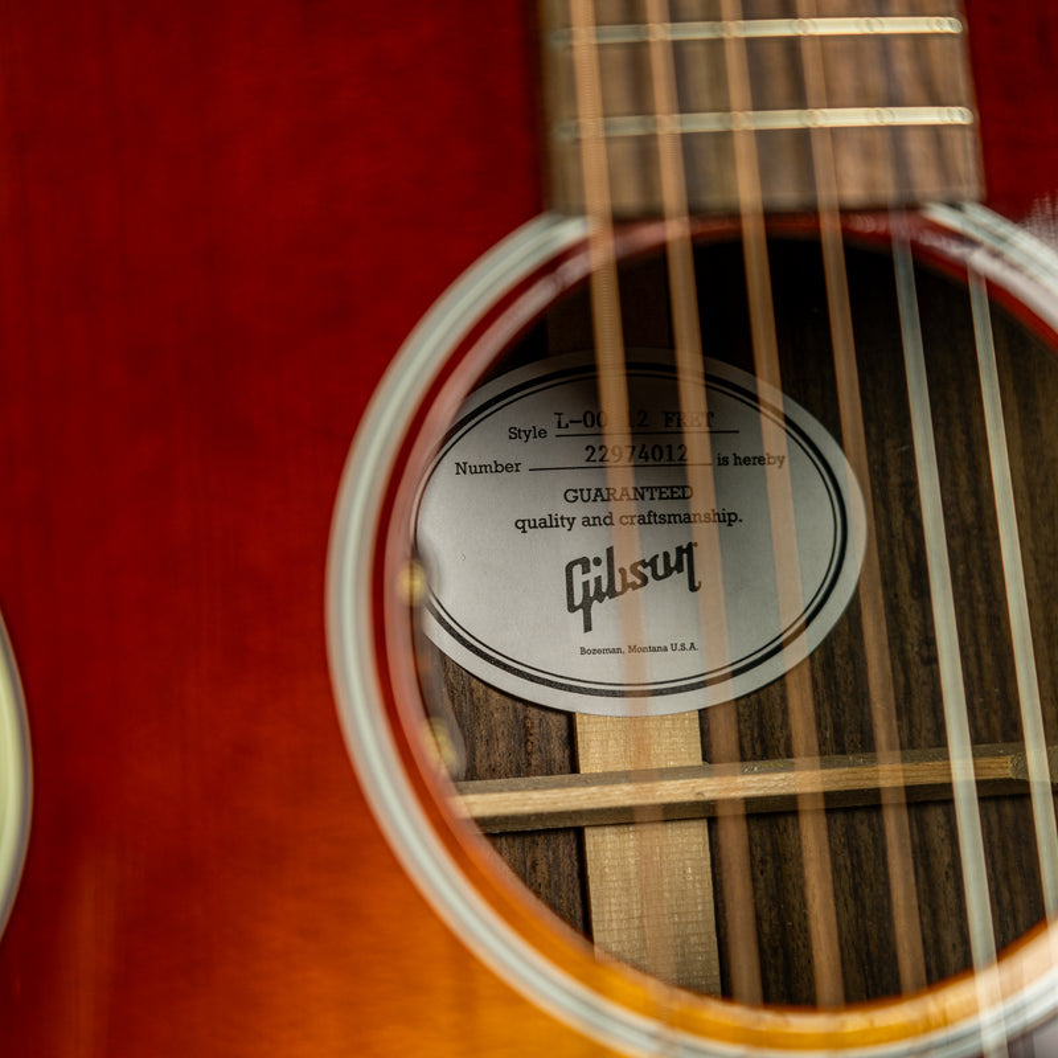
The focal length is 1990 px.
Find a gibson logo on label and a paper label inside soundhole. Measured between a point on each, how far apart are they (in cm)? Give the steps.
Gibson logo on label: pixel (623, 577), depth ~ 33.0 cm
Paper label inside soundhole: pixel (570, 516), depth ~ 33.3 cm
Offset in the image plane ~ 1.3 cm
Depth offset = 33.3 - 33.0 = 0.3 cm
Straight-line distance = sqrt(offset in the image plane**2 + depth offset**2) = sqrt(1.3**2 + 0.3**2) = 1.3 cm
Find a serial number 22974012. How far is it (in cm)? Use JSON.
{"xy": [635, 452], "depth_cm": 33.3}
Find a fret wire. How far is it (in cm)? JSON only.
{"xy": [767, 122], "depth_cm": 27.2}
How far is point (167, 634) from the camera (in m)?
0.258
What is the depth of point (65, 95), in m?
0.265
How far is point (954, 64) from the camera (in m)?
0.278
